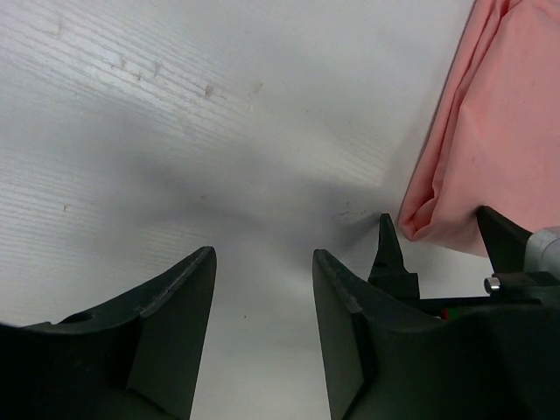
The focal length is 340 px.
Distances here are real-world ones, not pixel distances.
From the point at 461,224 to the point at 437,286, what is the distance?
87mm

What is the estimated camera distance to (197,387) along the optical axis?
244 millimetres

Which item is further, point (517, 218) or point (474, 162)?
point (517, 218)

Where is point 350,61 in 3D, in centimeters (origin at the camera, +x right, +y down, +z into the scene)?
(4.9, -10.1, 22.3)

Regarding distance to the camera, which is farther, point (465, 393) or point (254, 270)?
point (254, 270)

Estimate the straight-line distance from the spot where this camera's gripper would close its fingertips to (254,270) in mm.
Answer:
91

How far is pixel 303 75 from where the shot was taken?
0.701 ft

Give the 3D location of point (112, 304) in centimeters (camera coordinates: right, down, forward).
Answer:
(-4.1, 2.2, 8.4)

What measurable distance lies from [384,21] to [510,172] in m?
0.152

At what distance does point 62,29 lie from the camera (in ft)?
0.533

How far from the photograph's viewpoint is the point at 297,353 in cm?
27.2

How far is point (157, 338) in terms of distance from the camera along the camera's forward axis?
0.254 ft

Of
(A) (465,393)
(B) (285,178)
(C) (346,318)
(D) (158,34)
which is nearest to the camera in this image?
(A) (465,393)

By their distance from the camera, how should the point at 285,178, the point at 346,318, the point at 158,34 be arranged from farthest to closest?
1. the point at 285,178
2. the point at 158,34
3. the point at 346,318

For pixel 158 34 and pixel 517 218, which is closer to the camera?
pixel 158 34

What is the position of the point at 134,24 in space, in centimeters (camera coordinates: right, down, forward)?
(-7.3, -9.7, 17.3)

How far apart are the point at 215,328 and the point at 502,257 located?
199 millimetres

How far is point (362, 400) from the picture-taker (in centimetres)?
7.1

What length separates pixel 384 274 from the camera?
165 millimetres

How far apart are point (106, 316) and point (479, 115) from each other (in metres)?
0.268

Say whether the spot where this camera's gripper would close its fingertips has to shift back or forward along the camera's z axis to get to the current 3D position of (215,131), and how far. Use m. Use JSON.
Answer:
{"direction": "forward", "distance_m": 0.053}

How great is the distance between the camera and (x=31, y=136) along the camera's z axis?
0.554 feet

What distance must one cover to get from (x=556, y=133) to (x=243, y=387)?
33.0 cm

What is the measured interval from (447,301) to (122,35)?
0.203 m

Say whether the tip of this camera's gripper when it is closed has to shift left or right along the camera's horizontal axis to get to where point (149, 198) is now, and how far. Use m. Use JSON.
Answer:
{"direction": "left", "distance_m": 0.068}

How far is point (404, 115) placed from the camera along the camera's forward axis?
25.0cm

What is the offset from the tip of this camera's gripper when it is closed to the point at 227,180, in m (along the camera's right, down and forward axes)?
(-0.025, -0.038, 0.064)
